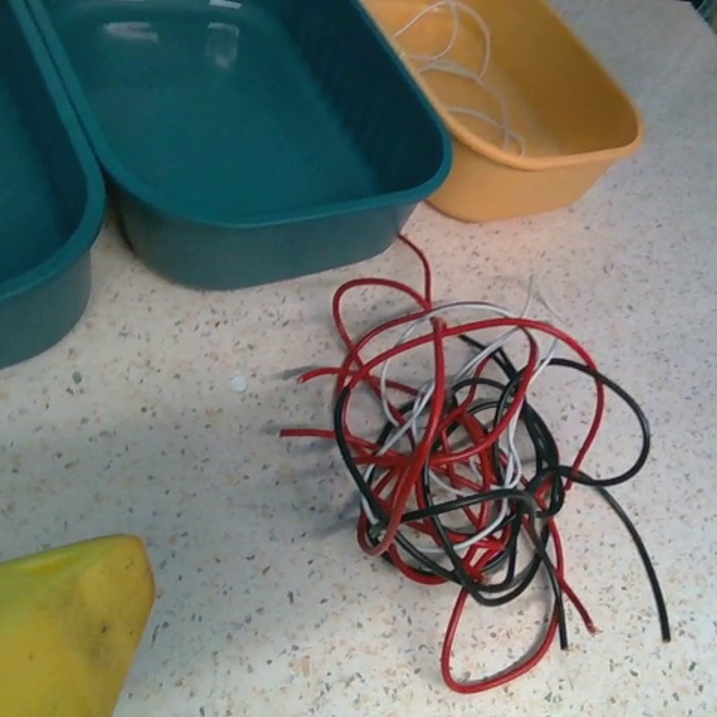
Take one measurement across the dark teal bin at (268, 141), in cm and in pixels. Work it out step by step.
Real span ≈ 15.7 cm
Edges: (91, 144), (448, 144)
Span in the image = 448 - 91 = 357 px
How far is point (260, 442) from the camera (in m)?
0.250
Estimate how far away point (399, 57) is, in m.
0.314
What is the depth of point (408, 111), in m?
0.310
